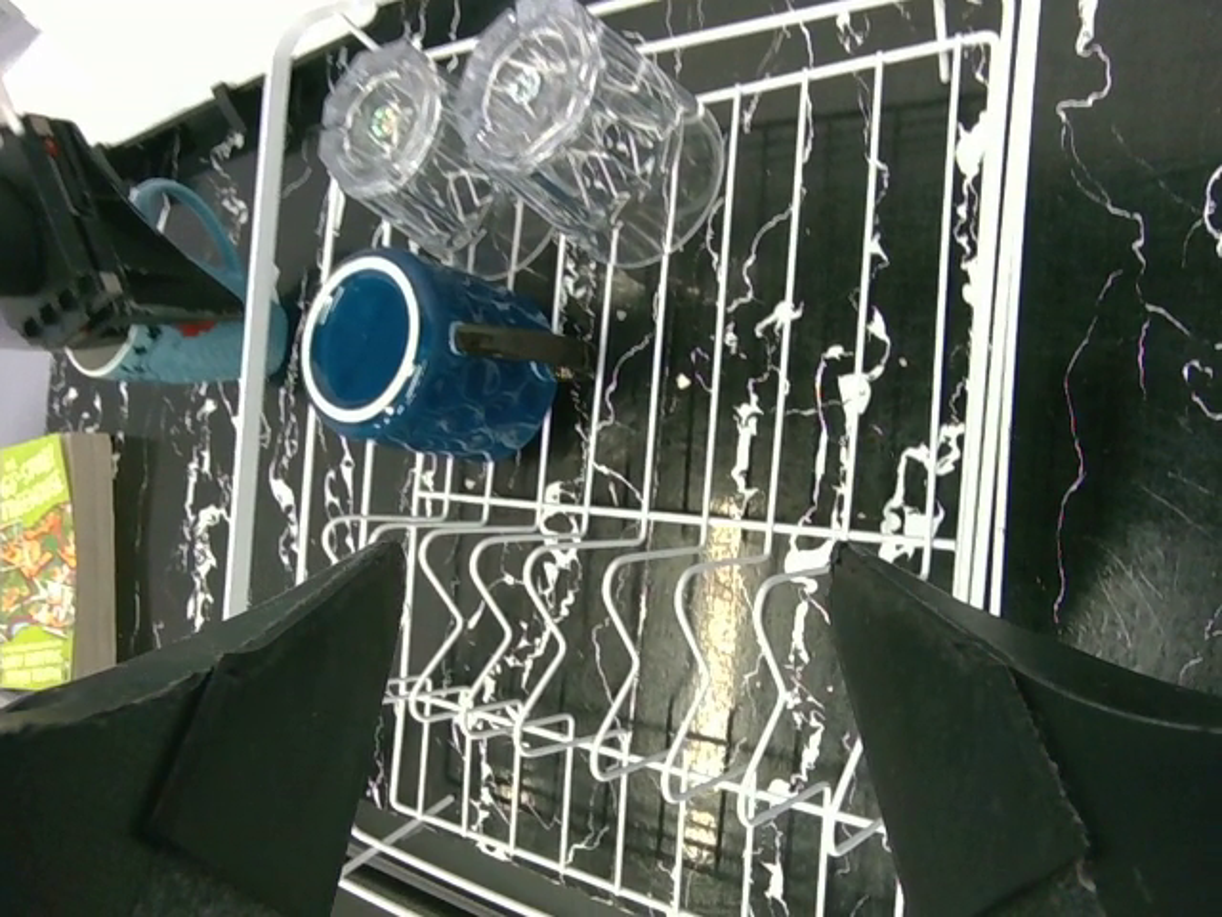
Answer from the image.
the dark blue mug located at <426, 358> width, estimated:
7.9 cm
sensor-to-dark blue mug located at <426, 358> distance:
29.6 cm
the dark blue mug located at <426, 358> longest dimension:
11.5 cm
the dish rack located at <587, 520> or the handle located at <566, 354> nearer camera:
the handle
